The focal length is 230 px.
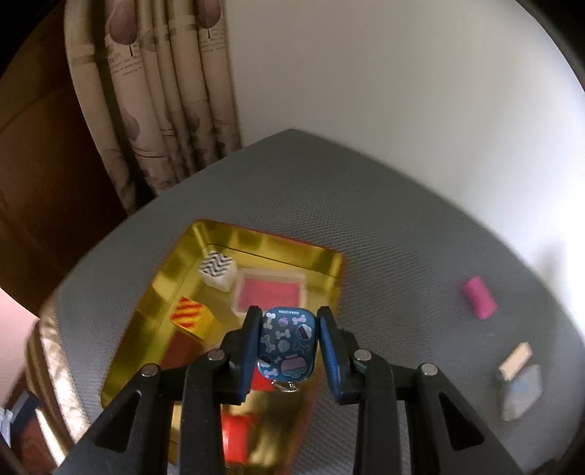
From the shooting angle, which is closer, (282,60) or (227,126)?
(282,60)

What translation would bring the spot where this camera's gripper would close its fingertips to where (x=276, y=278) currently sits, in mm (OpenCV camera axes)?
(-14, -8, 103)

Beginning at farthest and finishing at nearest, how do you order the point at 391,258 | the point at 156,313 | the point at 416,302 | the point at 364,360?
1. the point at 391,258
2. the point at 416,302
3. the point at 156,313
4. the point at 364,360

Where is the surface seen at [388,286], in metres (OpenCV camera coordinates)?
(0.121, 0.043, 0.256)

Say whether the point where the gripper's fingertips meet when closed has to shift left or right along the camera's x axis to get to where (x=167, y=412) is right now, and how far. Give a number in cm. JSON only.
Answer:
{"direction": "left", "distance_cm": 4.4}

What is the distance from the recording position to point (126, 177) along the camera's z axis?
1.535 feet

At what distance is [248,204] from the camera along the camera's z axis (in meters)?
0.344

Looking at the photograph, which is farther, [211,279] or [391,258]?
[391,258]

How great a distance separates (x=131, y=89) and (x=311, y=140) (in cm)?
46.2

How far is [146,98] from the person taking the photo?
0.365 metres

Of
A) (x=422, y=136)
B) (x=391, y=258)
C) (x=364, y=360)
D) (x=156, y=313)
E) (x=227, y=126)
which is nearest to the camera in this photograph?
(x=364, y=360)

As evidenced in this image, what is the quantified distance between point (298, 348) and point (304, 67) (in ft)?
1.829

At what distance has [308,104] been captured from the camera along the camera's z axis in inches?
18.25

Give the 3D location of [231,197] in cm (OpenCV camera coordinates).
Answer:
(-9.5, -8.8, 35.5)

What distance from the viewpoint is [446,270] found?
26.5cm

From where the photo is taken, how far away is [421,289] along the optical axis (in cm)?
25.0

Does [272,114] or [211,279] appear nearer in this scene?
[211,279]

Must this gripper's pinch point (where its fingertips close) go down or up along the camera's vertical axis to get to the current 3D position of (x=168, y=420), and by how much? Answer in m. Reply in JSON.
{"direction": "down", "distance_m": 0.022}

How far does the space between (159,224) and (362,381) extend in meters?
0.357

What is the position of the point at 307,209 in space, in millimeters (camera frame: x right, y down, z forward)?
(27, -64, 337)

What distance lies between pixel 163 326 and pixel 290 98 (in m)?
0.565

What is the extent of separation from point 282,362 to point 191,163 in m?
0.760

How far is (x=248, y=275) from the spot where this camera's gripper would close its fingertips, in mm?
116

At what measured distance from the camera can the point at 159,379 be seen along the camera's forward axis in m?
0.061

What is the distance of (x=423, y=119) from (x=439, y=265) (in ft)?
0.901

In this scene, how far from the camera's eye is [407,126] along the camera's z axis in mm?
346

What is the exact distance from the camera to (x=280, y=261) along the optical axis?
0.259m
